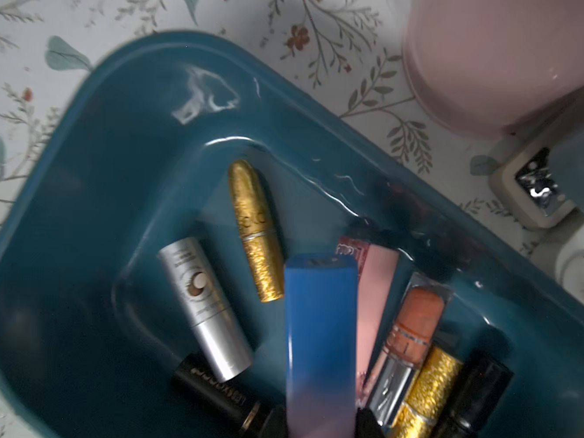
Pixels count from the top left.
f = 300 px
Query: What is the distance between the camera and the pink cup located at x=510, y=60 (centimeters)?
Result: 10.5
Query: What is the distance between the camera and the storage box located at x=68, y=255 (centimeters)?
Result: 14.1
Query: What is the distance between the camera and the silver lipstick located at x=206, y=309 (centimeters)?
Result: 15.8
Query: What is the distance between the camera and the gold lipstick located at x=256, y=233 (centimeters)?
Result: 15.7
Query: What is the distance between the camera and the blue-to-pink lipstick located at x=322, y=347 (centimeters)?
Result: 7.8
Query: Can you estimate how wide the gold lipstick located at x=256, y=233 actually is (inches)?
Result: 0.8
